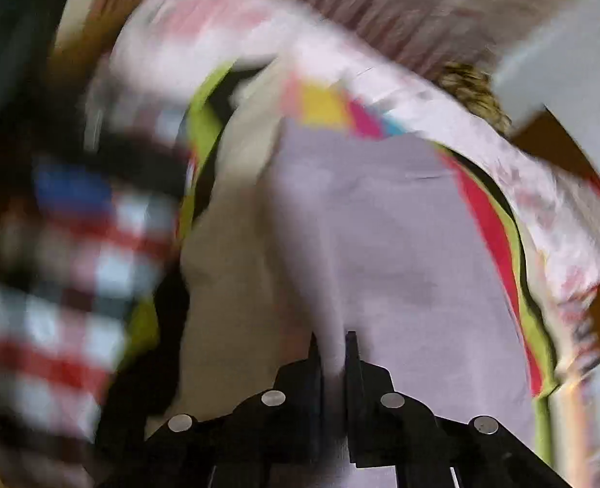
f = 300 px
As the crow flies, the lilac pants seen at (397, 248) to the spot at pixel (180, 290) is 4.5 inches.
Between the lilac pants seen at (397, 248) and the spot at pixel (389, 29), the nearer to the camera turns out to be the lilac pants seen at (397, 248).
Between the spot at pixel (391, 317) and the spot at pixel (528, 350), the one closer to the camera is the spot at pixel (391, 317).
In camera coordinates, the spot at pixel (226, 310) has a depth of 4.9 inches.
